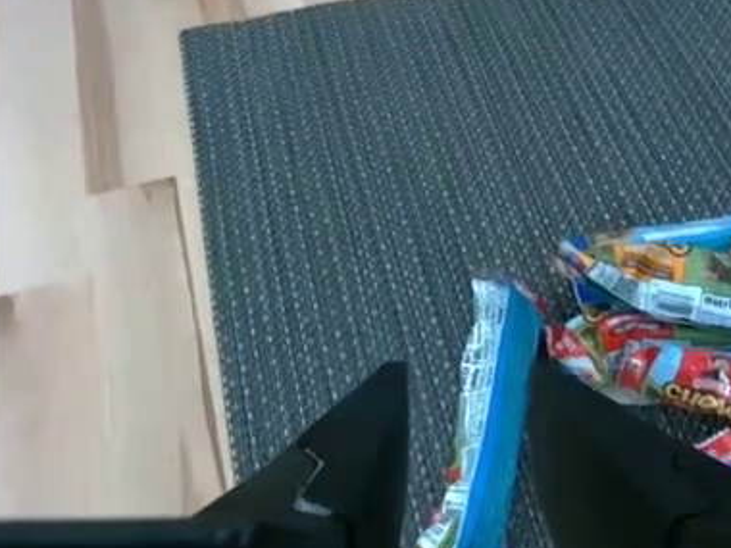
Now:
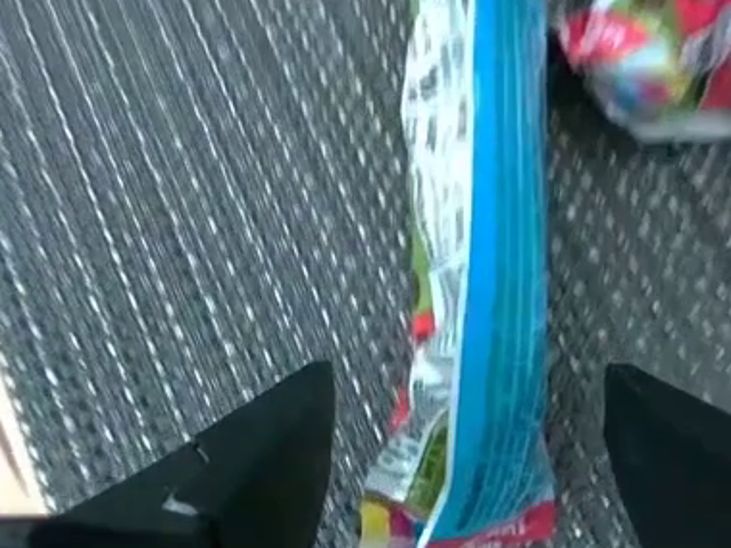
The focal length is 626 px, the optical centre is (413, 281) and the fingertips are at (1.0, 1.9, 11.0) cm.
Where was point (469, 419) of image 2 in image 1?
[470, 517]
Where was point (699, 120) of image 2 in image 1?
[617, 393]
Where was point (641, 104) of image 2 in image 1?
[583, 381]
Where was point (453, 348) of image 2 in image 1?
[467, 485]
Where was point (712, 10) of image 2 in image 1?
[622, 341]
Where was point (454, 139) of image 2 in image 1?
[485, 384]
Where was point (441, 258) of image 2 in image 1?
[469, 442]
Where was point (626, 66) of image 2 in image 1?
[575, 361]
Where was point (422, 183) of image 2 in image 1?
[466, 404]
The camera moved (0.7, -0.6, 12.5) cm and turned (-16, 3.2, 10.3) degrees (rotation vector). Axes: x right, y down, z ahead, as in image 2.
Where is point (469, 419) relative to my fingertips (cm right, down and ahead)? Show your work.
In image 1: (470, 517)
Lens distortion: small
Without the rotation = (470, 517) rotated by (16, -3.2, -10.3) degrees = (456, 322)
Shift in y = 322 − 419 = -97 px
Pixels from centre = 322 − 281 = 41 px
Depth = (focal length × move down − pixels from centre × move ahead) / shift = (626 × (-0.6) − 41 × 12.5) / (-97) = (-375.6 − 512.5) / (-97) = -888.1 / (-97) = 9.2 cm
Right of the camera = (x − centre x) × depth / focal length = (469 − 413) × 9.2 / 626 = 0.8 cm
Down from the camera = (y − centre y) × depth / focal length = (419 − 281) × 9.2 / 626 = 2.0 cm
Offset = (right, down, depth) − fingertips = (0.8, 2.0, 9.2) − (1.0, 1.9, 11.0) = (-0.2, 0.1, -1.8) cm
Would the fingertips close on that exact spot? yes
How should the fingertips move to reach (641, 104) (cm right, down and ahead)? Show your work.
In image 1: (583, 381)
Lens distortion: small
Without the rotation = (583, 381) rotated by (16, -3.2, -10.3) degrees = (545, 177)
Shift in x = 545 − 641 = -96 px
Pixels from centre = 545 − 413 = 132 px
Depth = (focal length × move right − pixels from centre × move ahead) / shift = (626 × 0.7 − 132 × 12.5) / (-96) = (438.2 − 1650) / (-96) = -1211.8 / (-96) = 12.6 cm
Right of the camera = (x − centre x) × depth / focal length = (641 − 413) × 12.6 / 626 = 4.6 cm
Down from the camera = (y − centre y) × depth / focal length = (104 − 281) × 12.6 / 626 = -3.6 cm
Offset = (right, down, depth) − fingertips = (4.6, -3.6, 12.6) − (1.0, 1.9, 11.0) = (3.6, -5.5, 1.6) cm
Would the fingertips close on that exact spot? no
